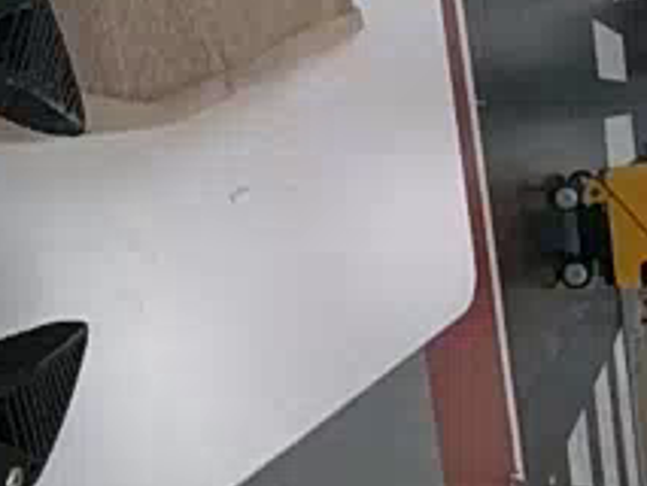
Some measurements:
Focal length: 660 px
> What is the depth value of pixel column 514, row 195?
about 3.750m
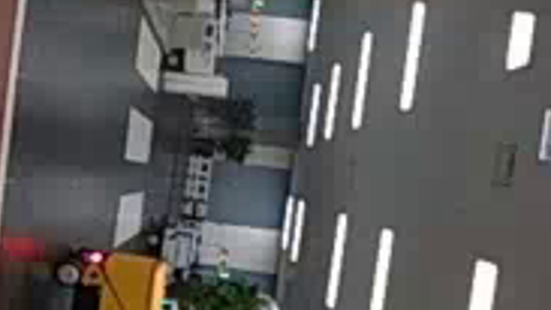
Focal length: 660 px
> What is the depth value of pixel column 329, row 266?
about 9.562m
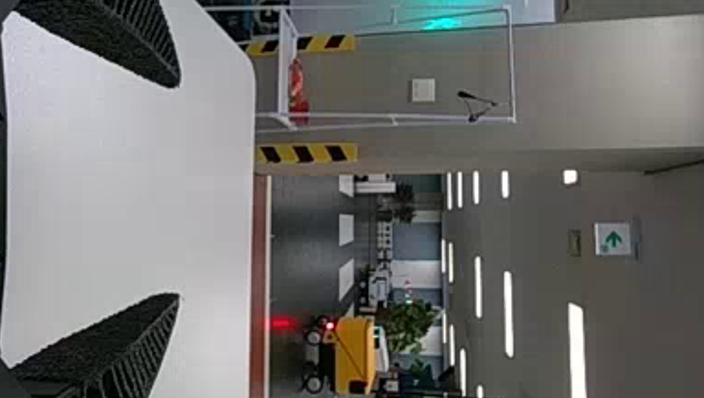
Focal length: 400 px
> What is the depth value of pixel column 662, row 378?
about 2.629m
